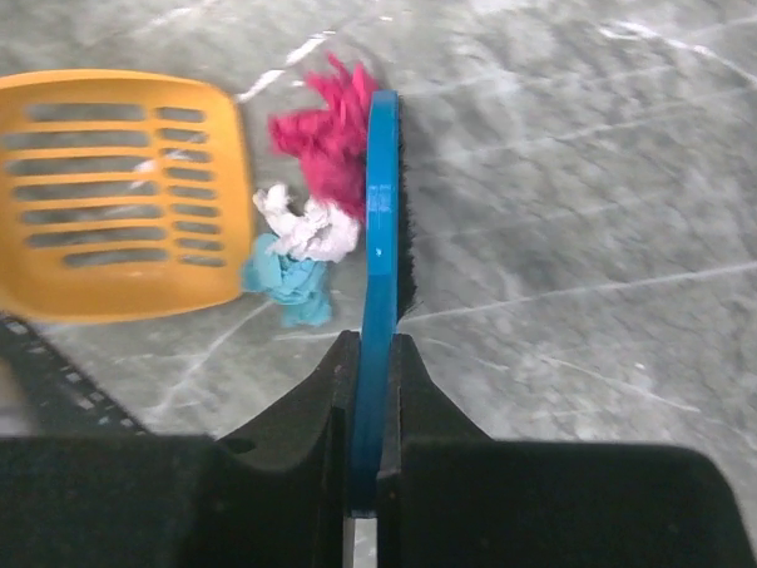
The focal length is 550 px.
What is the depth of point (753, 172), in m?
0.224
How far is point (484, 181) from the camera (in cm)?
23.2
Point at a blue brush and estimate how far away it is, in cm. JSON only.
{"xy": [390, 263], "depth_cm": 15.4}
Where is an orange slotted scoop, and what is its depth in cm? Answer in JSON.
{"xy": [80, 166], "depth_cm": 23.5}
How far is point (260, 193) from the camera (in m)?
0.238
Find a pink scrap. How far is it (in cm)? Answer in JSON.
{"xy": [320, 136], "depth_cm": 21.5}
